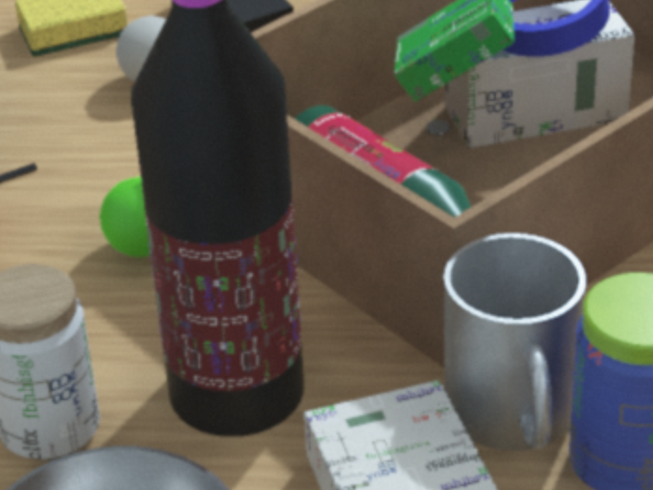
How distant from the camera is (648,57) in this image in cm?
139.3

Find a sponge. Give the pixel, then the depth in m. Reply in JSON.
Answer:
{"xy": [72, 17], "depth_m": 1.431}

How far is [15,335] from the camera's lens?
1.002 metres

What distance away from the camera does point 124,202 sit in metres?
1.188

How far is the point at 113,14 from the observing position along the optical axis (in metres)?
1.441

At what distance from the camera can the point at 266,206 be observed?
3.221ft

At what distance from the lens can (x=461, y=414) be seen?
1.066 metres

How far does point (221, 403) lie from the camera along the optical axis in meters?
1.062

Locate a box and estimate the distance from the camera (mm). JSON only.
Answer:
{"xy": [545, 85], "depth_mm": 1286}
